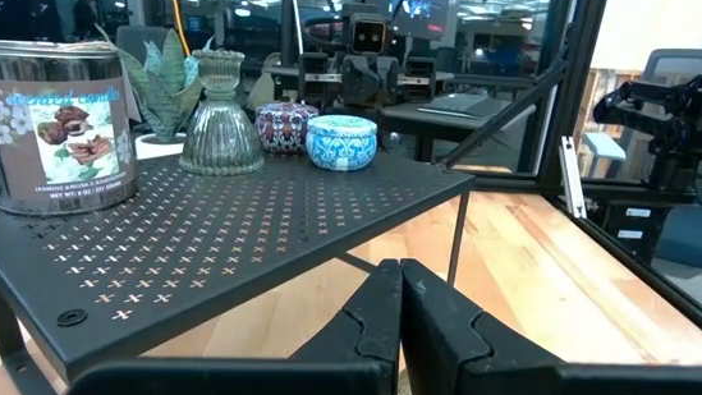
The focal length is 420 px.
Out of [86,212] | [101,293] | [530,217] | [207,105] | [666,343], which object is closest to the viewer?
[101,293]

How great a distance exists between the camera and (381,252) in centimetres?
51.3

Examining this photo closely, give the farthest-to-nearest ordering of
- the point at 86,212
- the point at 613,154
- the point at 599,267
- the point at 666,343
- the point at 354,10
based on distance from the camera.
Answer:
1. the point at 613,154
2. the point at 354,10
3. the point at 599,267
4. the point at 666,343
5. the point at 86,212

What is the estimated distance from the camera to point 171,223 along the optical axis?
242 millimetres

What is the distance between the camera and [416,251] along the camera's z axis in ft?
1.715

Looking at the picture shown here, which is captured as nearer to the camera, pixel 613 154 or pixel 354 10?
pixel 354 10

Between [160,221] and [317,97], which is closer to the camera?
[160,221]

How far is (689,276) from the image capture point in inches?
51.76

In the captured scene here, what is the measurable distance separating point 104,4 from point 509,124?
310.8 centimetres

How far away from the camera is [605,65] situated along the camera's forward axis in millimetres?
2882

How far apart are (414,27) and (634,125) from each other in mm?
731

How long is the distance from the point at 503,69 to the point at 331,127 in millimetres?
3362

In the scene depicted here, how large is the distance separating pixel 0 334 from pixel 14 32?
3.076 m

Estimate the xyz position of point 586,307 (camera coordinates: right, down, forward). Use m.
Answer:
(0.247, 0.115, 0.425)

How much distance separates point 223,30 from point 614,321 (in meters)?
3.190

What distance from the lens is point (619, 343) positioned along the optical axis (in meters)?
0.374

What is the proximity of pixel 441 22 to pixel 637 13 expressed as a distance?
2.106 m

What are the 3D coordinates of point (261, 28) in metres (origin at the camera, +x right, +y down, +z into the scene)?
(-0.648, -1.221, 3.019)

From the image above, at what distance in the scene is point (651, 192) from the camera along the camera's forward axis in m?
0.758

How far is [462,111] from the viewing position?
113.1cm

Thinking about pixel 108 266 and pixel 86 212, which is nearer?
pixel 108 266

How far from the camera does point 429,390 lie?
0.074 meters

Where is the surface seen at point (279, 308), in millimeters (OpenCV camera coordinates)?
(-68, 106, 392)
